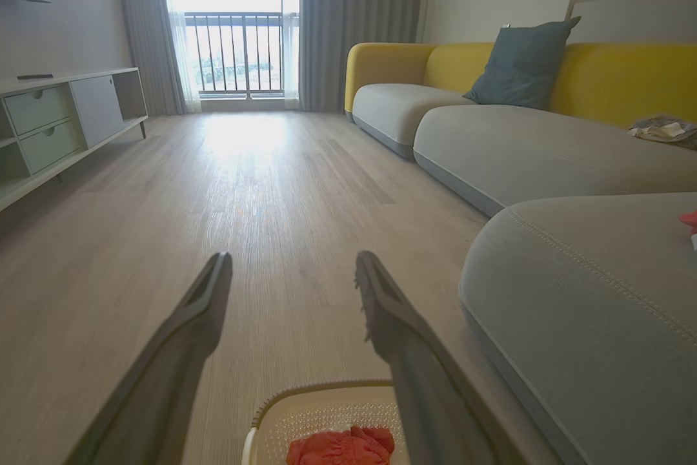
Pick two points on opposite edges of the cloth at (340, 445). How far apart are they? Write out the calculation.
Real size ≈ 16.6 cm
Opposite edges: (290, 445), (393, 445)
Size in the image = 393 - 290 = 103 px
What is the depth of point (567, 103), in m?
1.330
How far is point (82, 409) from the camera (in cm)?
57.8
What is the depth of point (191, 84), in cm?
304.3
